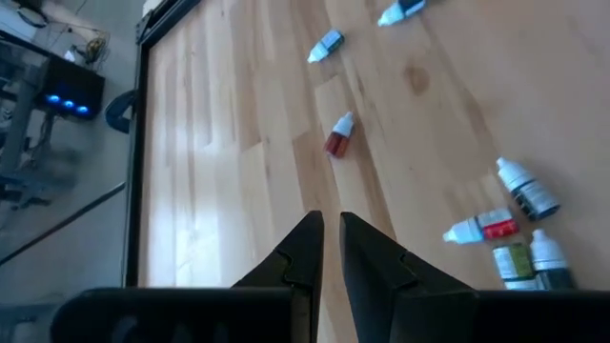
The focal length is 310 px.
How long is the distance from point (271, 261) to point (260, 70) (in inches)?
15.73

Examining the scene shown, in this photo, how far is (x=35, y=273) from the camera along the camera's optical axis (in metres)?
2.827

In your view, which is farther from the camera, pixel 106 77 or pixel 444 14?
pixel 106 77

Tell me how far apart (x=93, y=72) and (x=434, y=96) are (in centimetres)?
381.8

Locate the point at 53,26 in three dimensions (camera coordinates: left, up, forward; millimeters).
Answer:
(2983, 1750, 3600)

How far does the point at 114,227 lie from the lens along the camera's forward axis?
2210mm

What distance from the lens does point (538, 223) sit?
20.9 centimetres

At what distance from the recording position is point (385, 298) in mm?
64

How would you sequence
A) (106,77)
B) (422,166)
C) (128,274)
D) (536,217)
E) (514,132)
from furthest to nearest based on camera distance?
(106,77)
(128,274)
(422,166)
(514,132)
(536,217)

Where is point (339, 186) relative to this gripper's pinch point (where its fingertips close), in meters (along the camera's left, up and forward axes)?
(-0.022, 0.008, 0.198)

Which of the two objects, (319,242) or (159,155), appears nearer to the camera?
(319,242)

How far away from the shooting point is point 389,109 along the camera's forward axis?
0.298 meters

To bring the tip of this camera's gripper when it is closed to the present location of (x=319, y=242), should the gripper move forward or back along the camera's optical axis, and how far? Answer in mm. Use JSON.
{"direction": "back", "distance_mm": 30}

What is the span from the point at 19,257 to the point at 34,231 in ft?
1.185

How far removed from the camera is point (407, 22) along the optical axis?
0.311 m

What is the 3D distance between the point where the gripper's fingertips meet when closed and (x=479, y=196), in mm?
174

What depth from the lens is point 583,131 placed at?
208 mm

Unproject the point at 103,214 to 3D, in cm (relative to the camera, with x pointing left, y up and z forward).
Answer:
(157.7, -31.1, 237.0)

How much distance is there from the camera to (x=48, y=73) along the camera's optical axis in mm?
2775

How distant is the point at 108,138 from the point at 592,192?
3201mm

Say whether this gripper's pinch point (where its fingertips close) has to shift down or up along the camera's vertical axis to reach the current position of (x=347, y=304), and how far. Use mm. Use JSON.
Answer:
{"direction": "down", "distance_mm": 95}

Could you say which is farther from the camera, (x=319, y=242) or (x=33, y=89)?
(x=33, y=89)

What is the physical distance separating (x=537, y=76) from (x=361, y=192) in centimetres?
16.5

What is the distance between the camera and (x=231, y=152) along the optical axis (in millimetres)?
417

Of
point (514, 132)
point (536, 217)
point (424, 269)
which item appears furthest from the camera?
point (514, 132)

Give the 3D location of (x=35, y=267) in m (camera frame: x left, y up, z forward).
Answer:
(2.549, -0.869, 2.870)

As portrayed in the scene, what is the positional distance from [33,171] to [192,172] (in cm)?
315.5
